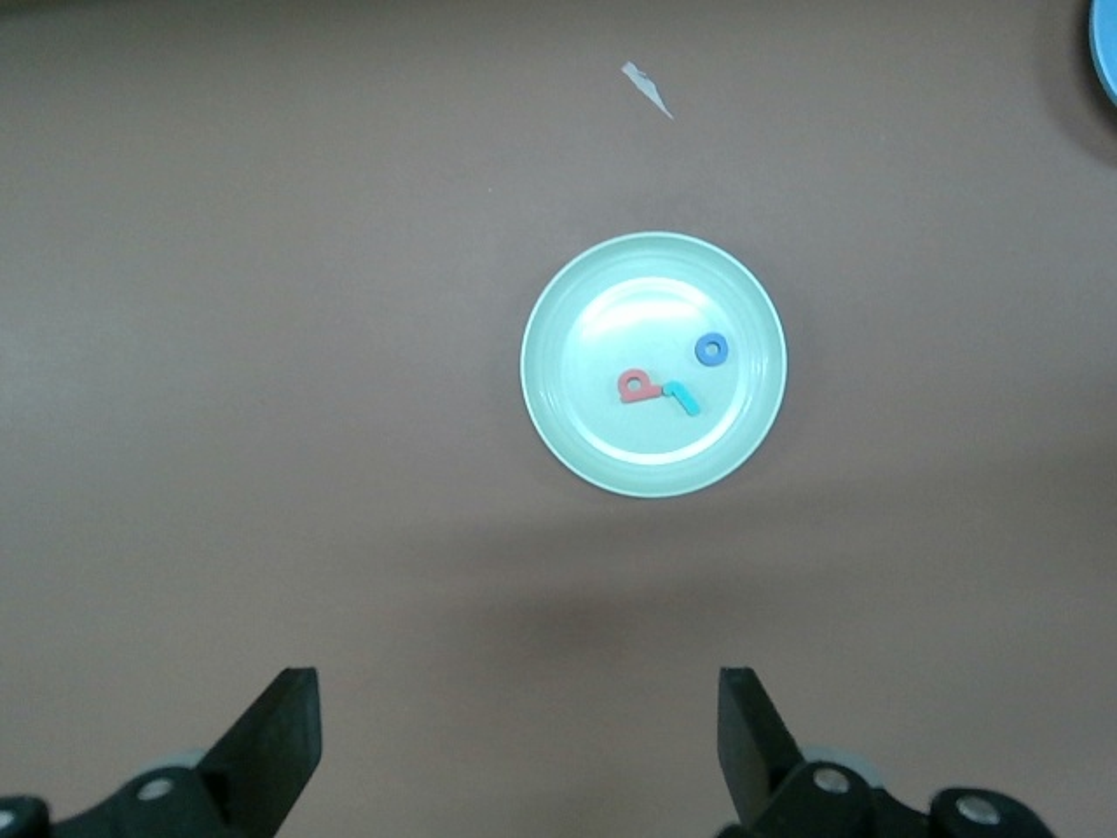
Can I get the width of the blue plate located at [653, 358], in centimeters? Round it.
about 20 centimeters
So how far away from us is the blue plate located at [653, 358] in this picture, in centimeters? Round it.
about 53 centimeters
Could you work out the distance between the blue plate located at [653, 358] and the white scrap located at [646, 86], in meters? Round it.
about 0.21 meters
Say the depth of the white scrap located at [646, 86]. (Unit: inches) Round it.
about 20 inches
